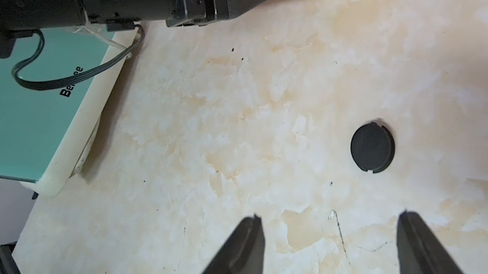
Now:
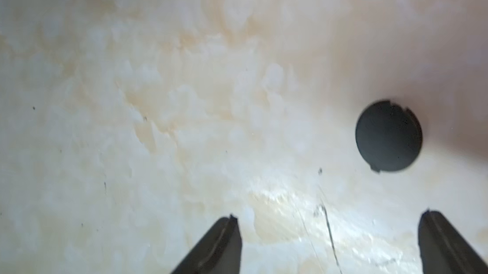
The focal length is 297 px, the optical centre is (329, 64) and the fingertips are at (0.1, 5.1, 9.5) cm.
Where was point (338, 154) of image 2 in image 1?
[341, 168]
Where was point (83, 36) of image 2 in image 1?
[183, 124]
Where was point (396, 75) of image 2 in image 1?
[374, 106]
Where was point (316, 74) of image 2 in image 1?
[326, 116]
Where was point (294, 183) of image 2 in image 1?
[314, 197]
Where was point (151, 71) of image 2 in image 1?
[224, 137]
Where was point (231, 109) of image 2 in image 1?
[273, 152]
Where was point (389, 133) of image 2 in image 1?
[372, 143]
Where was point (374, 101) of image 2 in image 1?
[361, 125]
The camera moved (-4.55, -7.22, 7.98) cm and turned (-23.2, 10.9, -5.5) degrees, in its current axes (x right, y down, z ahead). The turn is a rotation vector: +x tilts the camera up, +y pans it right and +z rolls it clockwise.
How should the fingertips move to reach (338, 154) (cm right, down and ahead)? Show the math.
Match in image 1: (341, 168)
Lens distortion: small
Without the rotation = (341, 168) rotated by (23.2, -10.9, 5.5) degrees = (280, 42)
Shift in y = 42 - 154 = -112 px
Pixels from centre = 42 - 64 = -22 px
Depth = (focal length * move down - pixels from centre * move ahead) / shift = (297 * (-7.22) - (-22) * 7.98) / (-112) = (-2144.34 - (-175.56)) / (-112) = -1968.78 / (-112) = 17.6 cm
Right of the camera: about 0.5 cm
Down from the camera: about 5.0 cm
Offset = (right, down, depth) - fingertips = (0.5, 5.0, 17.6) - (0.1, 5.1, 9.5) = (0.4, -0.1, 8.1) cm
Between the fingers? no
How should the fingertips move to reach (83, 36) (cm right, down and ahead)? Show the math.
Match in image 1: (183, 124)
Lens distortion: small, but non-square pixels can throw off triangulation
Depth by eye: about 24.6 cm
Right of the camera: about -20.5 cm
Down from the camera: about -2.1 cm
Offset = (right, down, depth) - fingertips = (-20.5, -2.1, 24.6) - (0.1, 5.1, 9.5) = (-20.6, -7.2, 15.1) cm
Between the fingers? no
